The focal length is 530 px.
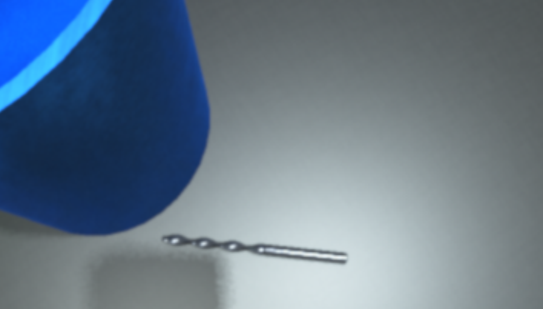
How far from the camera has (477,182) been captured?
0.568 ft

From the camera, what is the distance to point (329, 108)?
178 millimetres

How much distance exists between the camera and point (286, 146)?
0.572 feet

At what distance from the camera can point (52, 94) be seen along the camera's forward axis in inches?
2.80

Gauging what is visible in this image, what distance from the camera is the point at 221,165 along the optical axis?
172 mm

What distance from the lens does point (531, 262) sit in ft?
0.545

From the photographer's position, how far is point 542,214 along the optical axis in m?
0.171

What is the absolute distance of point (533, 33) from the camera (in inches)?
7.46
